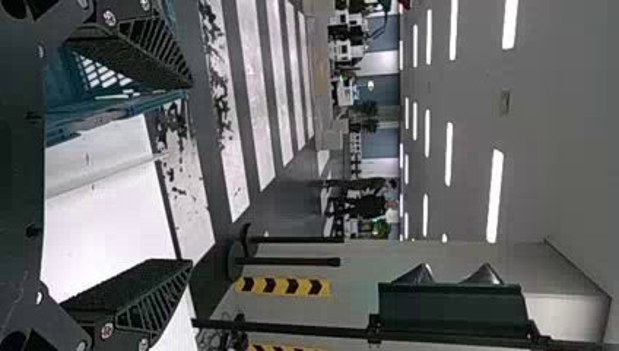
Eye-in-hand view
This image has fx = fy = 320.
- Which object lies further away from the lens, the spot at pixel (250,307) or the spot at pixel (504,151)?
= spot at pixel (504,151)
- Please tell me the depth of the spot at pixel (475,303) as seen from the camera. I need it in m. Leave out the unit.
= 1.59
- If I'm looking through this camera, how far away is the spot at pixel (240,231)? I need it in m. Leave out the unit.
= 2.77
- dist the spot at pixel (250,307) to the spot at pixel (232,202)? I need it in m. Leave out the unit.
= 0.90
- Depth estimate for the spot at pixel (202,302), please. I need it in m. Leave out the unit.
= 2.12
